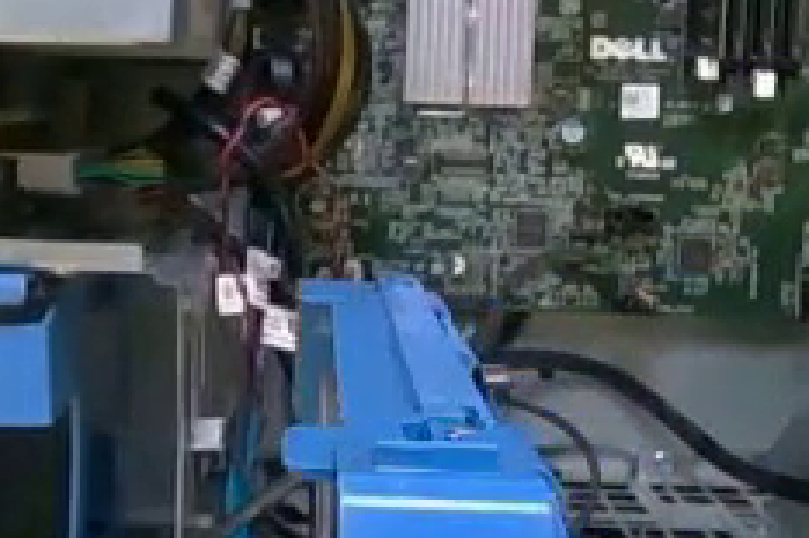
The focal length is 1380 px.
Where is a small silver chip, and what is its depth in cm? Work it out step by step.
Location: (466, 29)
Endpoints: (408, 41), (533, 45)
Size in the image = sqrt((533 - 408)^2 + (45 - 41)^2) = 125 px
Physical size: about 4.4 cm
Distance from the camera = focal length * physical size / size in the image = 1380 * 4.4 / 125 = 48.6 cm
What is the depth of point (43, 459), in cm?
45.1
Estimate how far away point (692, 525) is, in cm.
45.1
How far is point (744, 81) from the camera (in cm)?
47.4
